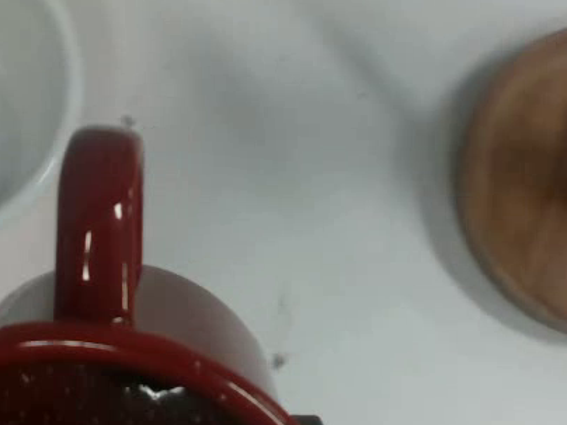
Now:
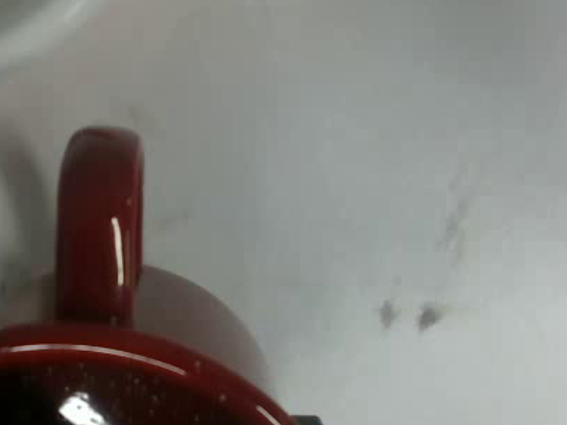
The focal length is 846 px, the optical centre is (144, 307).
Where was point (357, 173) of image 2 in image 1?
[218, 280]
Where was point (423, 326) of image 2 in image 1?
[277, 367]
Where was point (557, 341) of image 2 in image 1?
[360, 370]
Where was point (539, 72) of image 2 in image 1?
[317, 210]
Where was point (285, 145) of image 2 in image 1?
[171, 268]
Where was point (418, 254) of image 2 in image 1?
[264, 326]
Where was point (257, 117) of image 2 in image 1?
[152, 254]
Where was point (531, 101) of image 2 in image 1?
[315, 227]
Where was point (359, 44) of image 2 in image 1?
[207, 205]
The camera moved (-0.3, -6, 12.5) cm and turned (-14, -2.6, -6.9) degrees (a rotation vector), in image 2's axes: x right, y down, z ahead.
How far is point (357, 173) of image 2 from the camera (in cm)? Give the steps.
In image 1: (218, 280)
Lens distortion: small
With the camera's turn undone = (218, 280) rotated by (14, 2.6, 6.9) degrees = (276, 79)
Shift in y = 79 - 173 = -94 px
Pixels from centre = 79 - 307 = -228 px
Depth = (focal length * move down - pixels from centre * move ahead) / shift = (846 * (-6) - (-228) * 12.5) / (-94) = (-5076 - (-2850)) / (-94) = -2226 / (-94) = 23.7 cm
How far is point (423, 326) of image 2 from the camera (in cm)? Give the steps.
In image 1: (277, 367)
Lens distortion: small
With the camera's turn undone = (277, 367) rotated by (14, 2.6, 6.9) degrees = (323, 177)
Shift in y = 177 - 326 = -149 px
Pixels from centre = 177 - 307 = -130 px
Depth = (focal length * move down - pixels from centre * move ahead) / shift = (846 * (-6) - (-130) * 12.5) / (-149) = (-5076 - (-1625)) / (-149) = -3451 / (-149) = 23.2 cm
